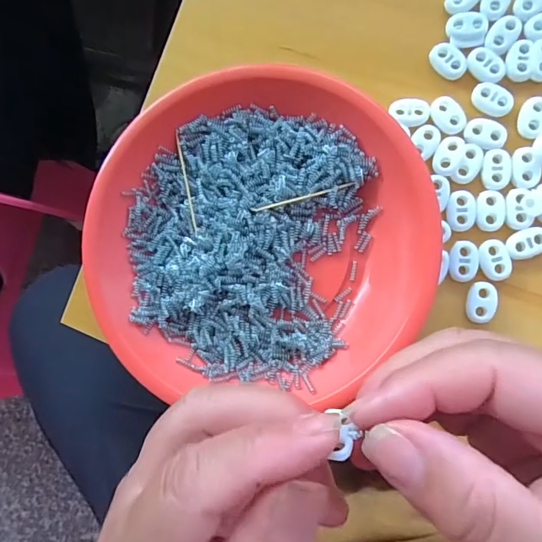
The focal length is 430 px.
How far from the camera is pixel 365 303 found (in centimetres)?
24.1

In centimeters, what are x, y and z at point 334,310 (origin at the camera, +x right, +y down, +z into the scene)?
(3.7, 2.3, 24.9)

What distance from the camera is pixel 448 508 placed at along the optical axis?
106 mm

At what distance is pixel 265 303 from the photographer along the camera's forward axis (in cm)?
24.7

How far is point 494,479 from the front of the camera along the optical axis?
105mm

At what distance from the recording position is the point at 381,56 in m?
0.263

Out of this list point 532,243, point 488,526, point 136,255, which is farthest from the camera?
point 136,255

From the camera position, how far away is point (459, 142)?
0.784 ft

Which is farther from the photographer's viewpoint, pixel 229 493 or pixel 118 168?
pixel 118 168

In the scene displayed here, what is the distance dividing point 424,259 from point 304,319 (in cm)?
7.3

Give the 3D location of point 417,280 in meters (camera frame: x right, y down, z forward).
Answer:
(0.077, 0.005, 0.225)

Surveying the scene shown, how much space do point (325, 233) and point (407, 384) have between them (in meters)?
0.142

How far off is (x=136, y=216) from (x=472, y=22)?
22.3cm

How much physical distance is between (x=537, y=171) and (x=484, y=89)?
0.054 meters

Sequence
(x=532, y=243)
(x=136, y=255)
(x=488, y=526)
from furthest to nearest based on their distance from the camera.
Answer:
(x=136, y=255) > (x=532, y=243) > (x=488, y=526)

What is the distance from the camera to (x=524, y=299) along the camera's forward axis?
9.16 inches

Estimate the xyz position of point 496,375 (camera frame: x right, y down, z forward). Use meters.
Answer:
(0.058, 0.027, 0.110)

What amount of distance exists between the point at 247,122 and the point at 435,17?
0.434ft

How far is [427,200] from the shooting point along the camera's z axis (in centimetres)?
22.3

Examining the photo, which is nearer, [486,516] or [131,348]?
[486,516]

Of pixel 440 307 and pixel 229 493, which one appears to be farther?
pixel 440 307

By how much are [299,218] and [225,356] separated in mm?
91

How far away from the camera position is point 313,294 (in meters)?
0.249
